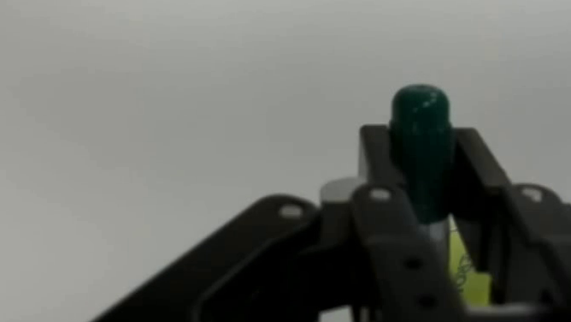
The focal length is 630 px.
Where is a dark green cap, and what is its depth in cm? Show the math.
Location: (422, 140)
Edge pixels: (417, 84), (429, 223)
Apparent span = √((429 - 417)² + (223 - 84)²) = 140 px
Actual span ≈ 3.5 cm
Depth = focal length · actual span / apparent span = 630 · 3.5 / 140 = 15.8 cm
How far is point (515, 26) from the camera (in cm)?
36.0
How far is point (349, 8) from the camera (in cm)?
33.8
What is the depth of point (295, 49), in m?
0.328
